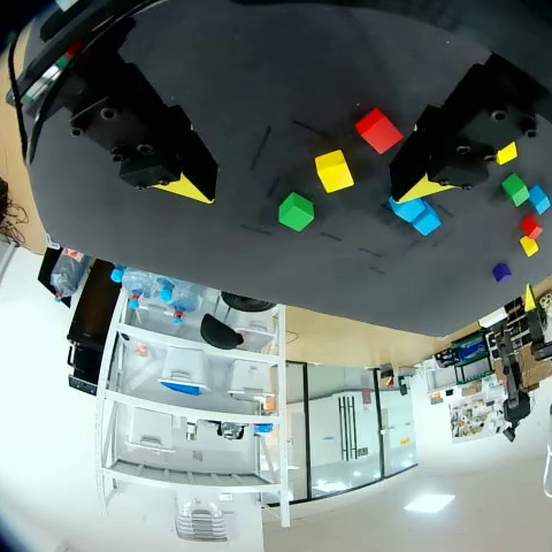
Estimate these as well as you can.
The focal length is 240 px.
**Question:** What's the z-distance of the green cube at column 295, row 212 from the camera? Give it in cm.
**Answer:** 26.4

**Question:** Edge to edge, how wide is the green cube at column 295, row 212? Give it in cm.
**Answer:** 4.4

